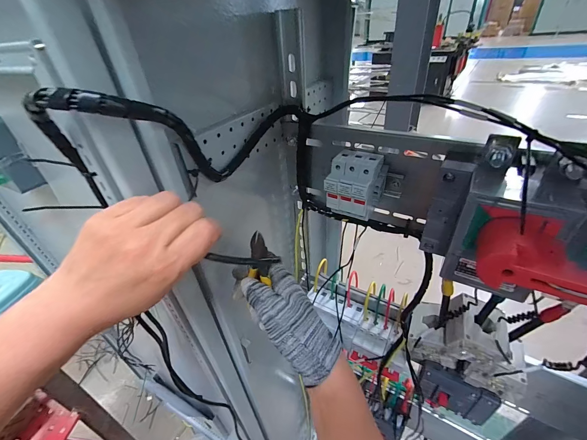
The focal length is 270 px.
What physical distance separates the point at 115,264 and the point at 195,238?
0.184ft

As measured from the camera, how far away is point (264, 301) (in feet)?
0.828

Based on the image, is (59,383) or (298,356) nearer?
(298,356)

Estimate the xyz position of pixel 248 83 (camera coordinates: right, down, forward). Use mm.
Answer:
(-61, -185, 366)

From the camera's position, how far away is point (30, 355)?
0.622 feet

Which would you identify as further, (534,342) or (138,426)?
(138,426)

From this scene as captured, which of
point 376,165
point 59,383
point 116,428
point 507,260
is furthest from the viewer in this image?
point 116,428

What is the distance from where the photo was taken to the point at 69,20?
0.159 m

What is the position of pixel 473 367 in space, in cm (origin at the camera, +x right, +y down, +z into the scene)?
(24.0, 19.7, 35.9)

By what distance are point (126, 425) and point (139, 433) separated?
0.068m

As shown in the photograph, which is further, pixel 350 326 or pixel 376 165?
pixel 350 326

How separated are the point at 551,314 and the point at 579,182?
162mm

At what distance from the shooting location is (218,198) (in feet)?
1.537

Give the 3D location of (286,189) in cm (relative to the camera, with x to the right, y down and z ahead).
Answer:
(-1.2, -5.3, 47.2)

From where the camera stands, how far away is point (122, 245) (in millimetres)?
187

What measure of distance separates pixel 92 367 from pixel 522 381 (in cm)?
185.6

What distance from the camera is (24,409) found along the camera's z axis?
74.4cm

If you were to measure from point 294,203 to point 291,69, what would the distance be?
0.207m

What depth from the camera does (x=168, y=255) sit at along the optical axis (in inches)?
7.74

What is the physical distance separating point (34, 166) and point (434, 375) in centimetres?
64.6

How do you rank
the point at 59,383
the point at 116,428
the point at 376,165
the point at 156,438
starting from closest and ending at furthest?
1. the point at 376,165
2. the point at 59,383
3. the point at 116,428
4. the point at 156,438

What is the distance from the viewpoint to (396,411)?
59.7 centimetres

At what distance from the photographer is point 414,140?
0.310 meters
